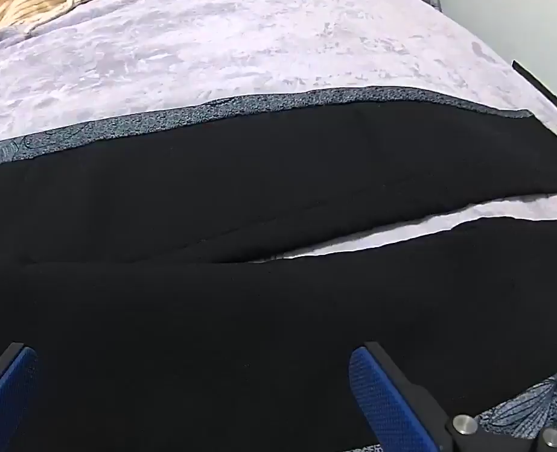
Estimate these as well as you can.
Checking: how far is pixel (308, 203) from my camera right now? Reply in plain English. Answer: In this image, the depth of pixel (308, 203) is roughly 9.5 inches.
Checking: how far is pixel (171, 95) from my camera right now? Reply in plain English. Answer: In this image, the depth of pixel (171, 95) is roughly 14.3 inches.
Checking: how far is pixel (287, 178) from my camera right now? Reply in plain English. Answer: In this image, the depth of pixel (287, 178) is roughly 10.2 inches.
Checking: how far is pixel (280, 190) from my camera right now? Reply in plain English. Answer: In this image, the depth of pixel (280, 190) is roughly 9.9 inches.
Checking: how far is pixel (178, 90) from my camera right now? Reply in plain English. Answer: In this image, the depth of pixel (178, 90) is roughly 14.6 inches.
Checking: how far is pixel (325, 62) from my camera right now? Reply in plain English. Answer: In this image, the depth of pixel (325, 62) is roughly 16.3 inches.
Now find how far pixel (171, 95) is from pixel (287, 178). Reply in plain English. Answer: The straight-line distance between pixel (287, 178) and pixel (171, 95) is 7.4 inches.
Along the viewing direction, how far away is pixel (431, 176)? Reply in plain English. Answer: Pixel (431, 176) lies at roughly 10.3 inches from the camera.
